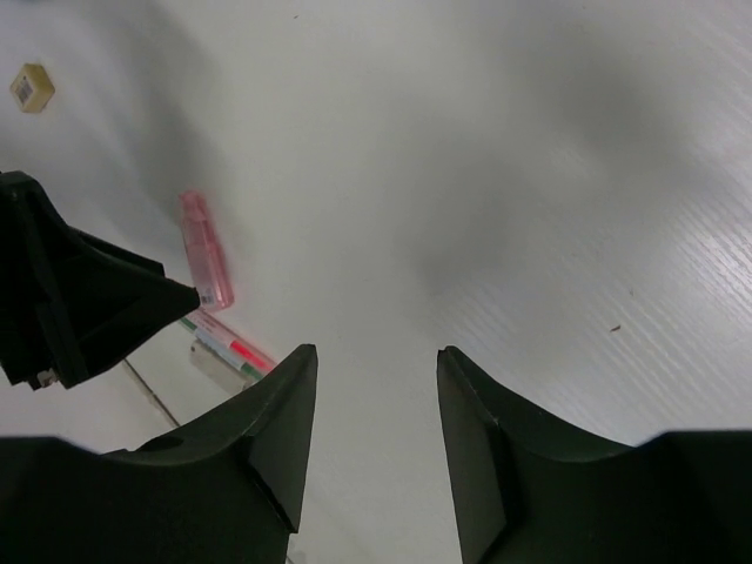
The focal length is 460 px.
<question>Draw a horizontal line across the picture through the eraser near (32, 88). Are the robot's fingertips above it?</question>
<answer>No</answer>
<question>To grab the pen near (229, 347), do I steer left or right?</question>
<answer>Left</answer>
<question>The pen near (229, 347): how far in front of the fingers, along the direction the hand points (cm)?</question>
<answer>10.8 cm</answer>
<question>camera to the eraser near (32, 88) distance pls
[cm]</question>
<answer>34.8 cm</answer>
